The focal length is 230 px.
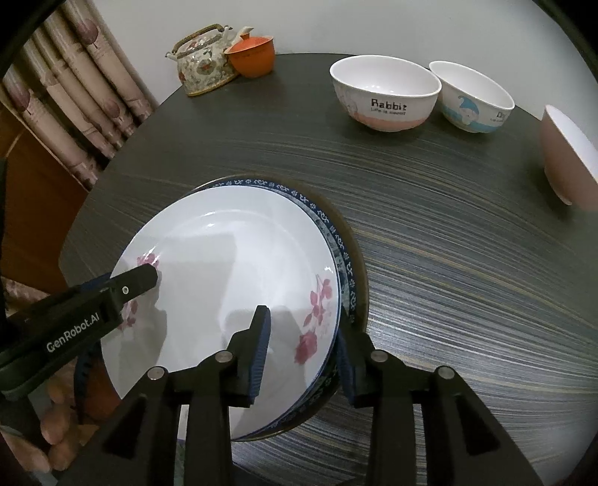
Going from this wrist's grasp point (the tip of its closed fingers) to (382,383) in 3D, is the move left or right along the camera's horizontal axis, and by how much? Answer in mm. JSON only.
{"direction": "right", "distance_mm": 27}

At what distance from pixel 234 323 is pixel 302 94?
0.285m

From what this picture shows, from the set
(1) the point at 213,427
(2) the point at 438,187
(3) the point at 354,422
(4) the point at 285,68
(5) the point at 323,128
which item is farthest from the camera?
(4) the point at 285,68

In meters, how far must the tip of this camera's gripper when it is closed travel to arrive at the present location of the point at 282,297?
0.016

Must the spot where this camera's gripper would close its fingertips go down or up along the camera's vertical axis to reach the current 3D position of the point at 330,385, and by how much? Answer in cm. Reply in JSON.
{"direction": "down", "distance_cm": 2.8}

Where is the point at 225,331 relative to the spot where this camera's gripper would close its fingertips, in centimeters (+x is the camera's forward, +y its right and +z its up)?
(1.1, -4.8, -1.3)

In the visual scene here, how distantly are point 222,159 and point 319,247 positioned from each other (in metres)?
0.168

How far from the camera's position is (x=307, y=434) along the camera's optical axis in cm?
11.7

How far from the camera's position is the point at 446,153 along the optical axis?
178 millimetres

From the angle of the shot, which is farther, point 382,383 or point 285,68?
point 285,68

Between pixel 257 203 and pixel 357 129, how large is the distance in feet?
0.466

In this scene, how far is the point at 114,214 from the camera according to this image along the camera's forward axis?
23.8cm

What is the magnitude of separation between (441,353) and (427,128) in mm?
220

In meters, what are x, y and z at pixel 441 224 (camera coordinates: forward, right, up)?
(0.154, 0.112, 0.025)

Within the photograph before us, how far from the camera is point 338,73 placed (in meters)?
0.166

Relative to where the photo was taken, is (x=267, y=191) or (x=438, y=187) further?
(x=438, y=187)

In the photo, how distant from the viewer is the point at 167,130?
0.290 meters

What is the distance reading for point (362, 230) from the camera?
0.164 meters

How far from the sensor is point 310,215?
13.0cm

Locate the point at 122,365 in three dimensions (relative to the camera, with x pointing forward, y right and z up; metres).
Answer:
(0.123, -0.134, -0.083)

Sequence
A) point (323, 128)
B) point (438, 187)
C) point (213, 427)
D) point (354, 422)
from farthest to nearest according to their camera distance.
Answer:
point (323, 128), point (438, 187), point (354, 422), point (213, 427)

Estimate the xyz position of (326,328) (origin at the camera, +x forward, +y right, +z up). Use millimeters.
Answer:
(110, 15, -36)

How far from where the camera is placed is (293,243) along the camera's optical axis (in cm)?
13.7

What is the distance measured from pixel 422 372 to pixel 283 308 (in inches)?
3.32

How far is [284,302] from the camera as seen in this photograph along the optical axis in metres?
0.133

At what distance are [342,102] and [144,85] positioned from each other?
84.0 centimetres

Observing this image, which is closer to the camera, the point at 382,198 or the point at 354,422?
the point at 354,422
